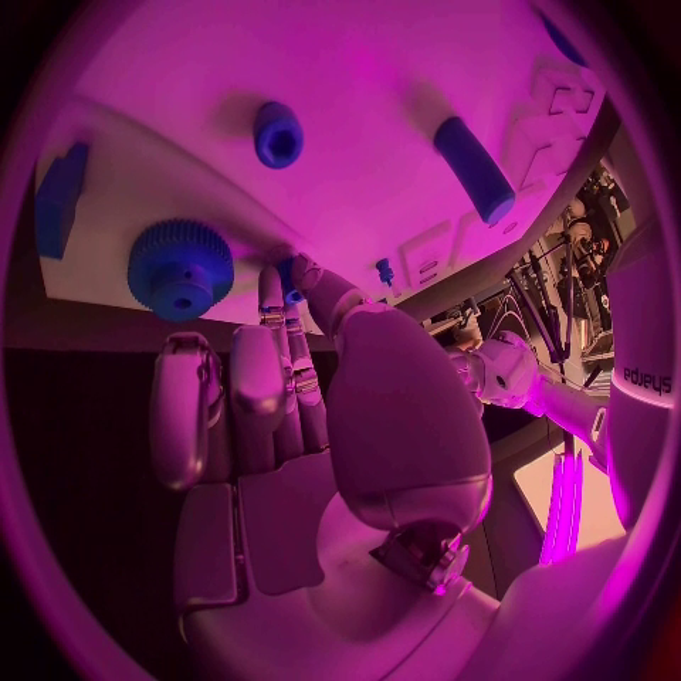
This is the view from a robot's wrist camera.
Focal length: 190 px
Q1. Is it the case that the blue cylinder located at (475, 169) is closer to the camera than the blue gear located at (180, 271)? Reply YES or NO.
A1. YES.

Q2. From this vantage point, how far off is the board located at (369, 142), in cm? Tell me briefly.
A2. The board located at (369, 142) lies at roughly 6.4 centimetres from the camera.

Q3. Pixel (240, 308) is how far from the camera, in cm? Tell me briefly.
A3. From where the picture was taken, pixel (240, 308) is about 15.6 centimetres away.

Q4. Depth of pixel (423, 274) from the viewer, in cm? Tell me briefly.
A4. In this image, the depth of pixel (423, 274) is roughly 21.3 centimetres.

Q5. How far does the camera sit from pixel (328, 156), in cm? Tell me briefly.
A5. The camera sees pixel (328, 156) at a depth of 6.7 centimetres.

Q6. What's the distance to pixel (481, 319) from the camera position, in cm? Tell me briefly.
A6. Pixel (481, 319) sits 125.6 centimetres from the camera.

